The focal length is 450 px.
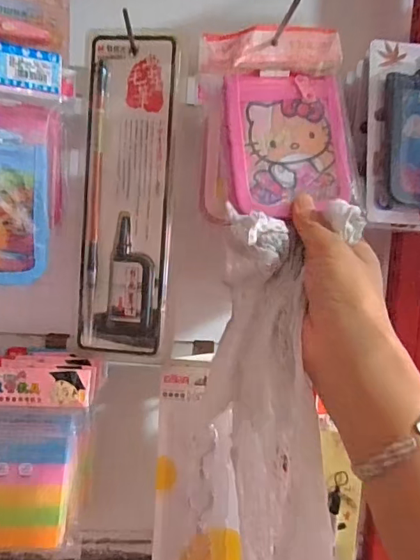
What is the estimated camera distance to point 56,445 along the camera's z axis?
413 millimetres

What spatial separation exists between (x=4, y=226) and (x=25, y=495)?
24.2cm

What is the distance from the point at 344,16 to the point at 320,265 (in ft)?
1.43

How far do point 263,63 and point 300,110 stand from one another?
0.04 m

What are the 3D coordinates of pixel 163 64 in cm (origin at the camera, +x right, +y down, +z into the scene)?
(-4.1, -19.1, 40.5)

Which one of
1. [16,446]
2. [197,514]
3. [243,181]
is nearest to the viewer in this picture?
[243,181]

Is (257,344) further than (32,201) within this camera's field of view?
No

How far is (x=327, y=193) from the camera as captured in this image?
0.33m

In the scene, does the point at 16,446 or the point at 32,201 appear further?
the point at 16,446

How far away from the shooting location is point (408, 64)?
37.8cm

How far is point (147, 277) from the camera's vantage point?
409 millimetres

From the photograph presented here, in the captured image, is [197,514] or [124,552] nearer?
[197,514]

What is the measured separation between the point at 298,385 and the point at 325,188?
0.484 ft

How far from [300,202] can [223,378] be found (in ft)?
0.44

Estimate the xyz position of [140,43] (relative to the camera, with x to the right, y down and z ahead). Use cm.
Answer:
(-6.1, -21.0, 40.6)

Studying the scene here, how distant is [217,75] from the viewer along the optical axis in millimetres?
343

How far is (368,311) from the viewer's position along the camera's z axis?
255 mm

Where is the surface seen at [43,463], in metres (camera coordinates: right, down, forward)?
(-0.150, 0.166, 0.411)

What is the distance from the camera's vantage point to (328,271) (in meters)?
0.27

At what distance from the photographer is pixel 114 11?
0.56 meters

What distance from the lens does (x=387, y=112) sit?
366 mm

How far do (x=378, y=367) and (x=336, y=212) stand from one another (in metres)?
0.11

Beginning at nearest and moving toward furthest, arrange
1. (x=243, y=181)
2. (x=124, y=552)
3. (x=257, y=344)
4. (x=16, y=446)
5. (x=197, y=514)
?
(x=257, y=344) → (x=243, y=181) → (x=16, y=446) → (x=197, y=514) → (x=124, y=552)
